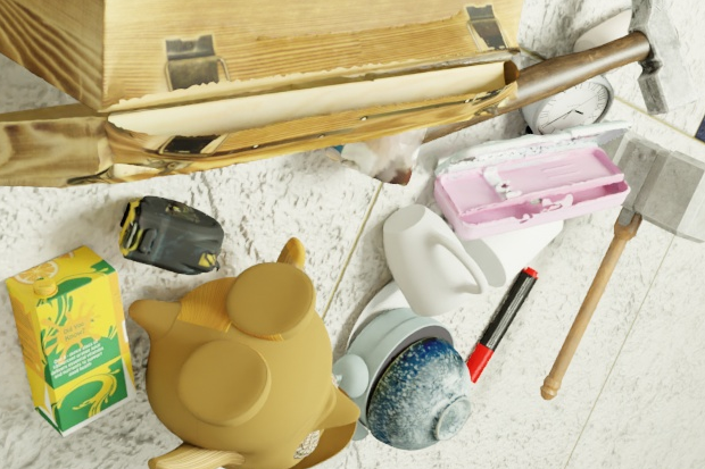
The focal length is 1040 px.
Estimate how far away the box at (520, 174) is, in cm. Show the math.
Edge pixels: (436, 204), (619, 167)
Real size parallel to the image plane ~ 18.0 cm
Apparent size = sqrt((619 - 436)**2 + (204 - 167)**2) = 187 px
Distance = focal length * real size / apparent size = 1040 * 18.0 / 187 = 100.1 cm
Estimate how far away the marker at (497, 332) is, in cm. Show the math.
Edge pixels: (532, 267), (469, 375)
Real size parallel to the image plane ~ 14.2 cm
Apparent size = sqrt((532 - 469)**2 + (375 - 267)**2) = 125 px
Distance = focal length * real size / apparent size = 1040 * 14.2 / 125 = 118.1 cm
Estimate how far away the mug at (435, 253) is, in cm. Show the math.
Edge pixels: (398, 209), (458, 307)
Real size parallel to the image plane ~ 10.6 cm
Apparent size = sqrt((458 - 398)**2 + (307 - 209)**2) = 115 px
Distance = focal length * real size / apparent size = 1040 * 10.6 / 115 = 95.9 cm
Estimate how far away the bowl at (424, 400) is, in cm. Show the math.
Edge pixels: (422, 338), (422, 449)
Real size parallel to the image plane ~ 10.5 cm
Apparent size = 449 - 338 = 111 px
Distance = focal length * real size / apparent size = 1040 * 10.5 / 111 = 98.4 cm
